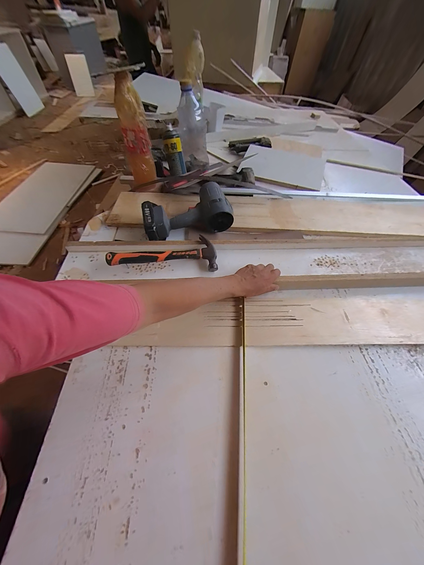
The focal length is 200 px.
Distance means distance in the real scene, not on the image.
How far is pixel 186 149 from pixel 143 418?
92.6 cm

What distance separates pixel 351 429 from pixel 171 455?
324mm

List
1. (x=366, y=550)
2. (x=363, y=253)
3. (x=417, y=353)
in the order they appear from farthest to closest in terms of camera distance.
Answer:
(x=363, y=253) > (x=417, y=353) > (x=366, y=550)

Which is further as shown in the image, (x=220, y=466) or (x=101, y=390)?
(x=101, y=390)

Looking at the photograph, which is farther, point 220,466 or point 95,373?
point 95,373

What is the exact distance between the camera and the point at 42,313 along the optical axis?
0.559 ft

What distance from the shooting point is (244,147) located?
98.0 cm

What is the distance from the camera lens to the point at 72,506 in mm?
296

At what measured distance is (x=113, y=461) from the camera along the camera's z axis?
1.072ft

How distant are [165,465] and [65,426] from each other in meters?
0.187

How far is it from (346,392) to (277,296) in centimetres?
24.0

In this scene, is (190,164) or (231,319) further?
(190,164)

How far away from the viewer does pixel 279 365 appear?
0.426 metres

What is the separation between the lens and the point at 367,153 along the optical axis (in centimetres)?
110.6

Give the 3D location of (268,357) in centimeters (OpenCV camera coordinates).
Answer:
(12.2, 16.2, 43.4)

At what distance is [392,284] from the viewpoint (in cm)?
54.0

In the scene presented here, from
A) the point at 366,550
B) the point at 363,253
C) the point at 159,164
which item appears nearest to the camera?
the point at 366,550

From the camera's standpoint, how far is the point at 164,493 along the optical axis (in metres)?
0.309

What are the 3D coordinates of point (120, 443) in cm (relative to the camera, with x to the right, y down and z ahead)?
(-15.5, 27.3, 34.1)

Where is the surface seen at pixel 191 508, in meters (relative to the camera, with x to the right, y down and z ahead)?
(-0.031, 0.337, 0.299)

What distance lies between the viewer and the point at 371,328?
47.1 centimetres

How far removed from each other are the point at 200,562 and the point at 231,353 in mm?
284

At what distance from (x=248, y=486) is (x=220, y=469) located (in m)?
0.052
